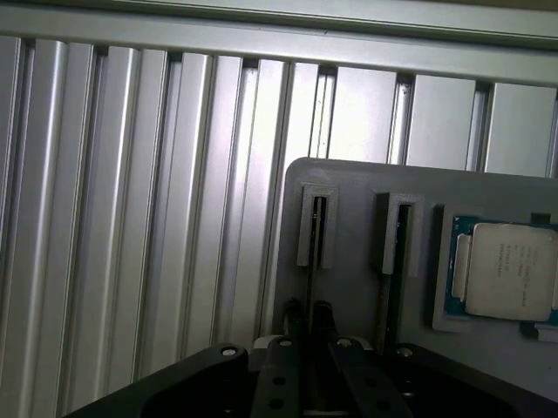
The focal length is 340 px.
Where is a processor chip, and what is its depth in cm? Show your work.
Position in the image: (512, 257)
Edge pixels: (506, 318), (516, 224)
Apparent size = sqrt((516 - 506)^2 + (318 - 224)^2) = 95 px
Physical size ≈ 4.2 cm
Depth = focal length * physical size / apparent size = 340 * 4.2 / 95 = 15.0 cm
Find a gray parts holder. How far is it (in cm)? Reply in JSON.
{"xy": [370, 257], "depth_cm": 16.6}
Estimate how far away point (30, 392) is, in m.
0.18
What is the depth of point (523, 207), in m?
0.16
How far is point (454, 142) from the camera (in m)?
0.17
